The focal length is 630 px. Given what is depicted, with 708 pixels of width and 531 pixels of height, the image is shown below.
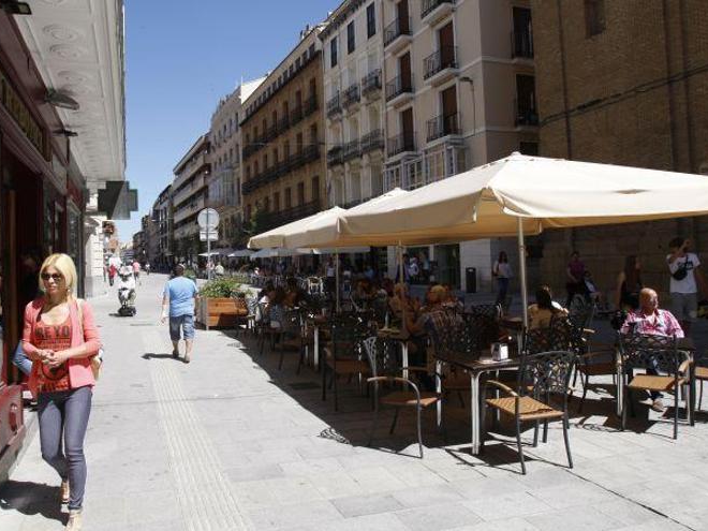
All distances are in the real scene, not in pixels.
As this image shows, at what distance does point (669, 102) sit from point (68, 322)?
15840 millimetres

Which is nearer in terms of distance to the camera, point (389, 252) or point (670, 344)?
point (670, 344)

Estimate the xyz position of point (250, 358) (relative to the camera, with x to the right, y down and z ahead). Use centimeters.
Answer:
(-161, 145, 970)

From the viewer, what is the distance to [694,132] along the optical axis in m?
15.1

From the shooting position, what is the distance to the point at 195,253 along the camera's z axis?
74.5 metres

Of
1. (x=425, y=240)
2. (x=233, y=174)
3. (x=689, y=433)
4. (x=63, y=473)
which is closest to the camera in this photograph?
(x=63, y=473)

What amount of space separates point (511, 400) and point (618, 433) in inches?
46.9

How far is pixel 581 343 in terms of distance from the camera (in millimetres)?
6039

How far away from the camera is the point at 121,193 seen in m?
16.1

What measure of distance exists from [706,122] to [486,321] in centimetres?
1123

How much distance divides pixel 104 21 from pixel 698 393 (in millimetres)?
6793

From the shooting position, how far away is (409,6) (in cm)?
3084

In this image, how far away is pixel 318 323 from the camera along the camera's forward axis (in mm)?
8497

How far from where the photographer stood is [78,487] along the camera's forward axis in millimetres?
3611

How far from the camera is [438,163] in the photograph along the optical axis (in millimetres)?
27808

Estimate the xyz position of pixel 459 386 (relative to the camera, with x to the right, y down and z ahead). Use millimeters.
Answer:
(938, 1079, 5624)

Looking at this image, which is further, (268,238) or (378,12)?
(378,12)

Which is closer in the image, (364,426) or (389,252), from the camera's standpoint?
(364,426)

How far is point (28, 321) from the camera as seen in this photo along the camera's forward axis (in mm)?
3612

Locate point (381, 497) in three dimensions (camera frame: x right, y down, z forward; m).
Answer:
(0.17, 1.48, 4.03)

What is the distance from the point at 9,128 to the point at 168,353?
554cm

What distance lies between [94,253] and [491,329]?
2623cm

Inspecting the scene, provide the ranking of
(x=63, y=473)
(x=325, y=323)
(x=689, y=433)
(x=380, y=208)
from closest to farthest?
(x=63, y=473) → (x=689, y=433) → (x=380, y=208) → (x=325, y=323)
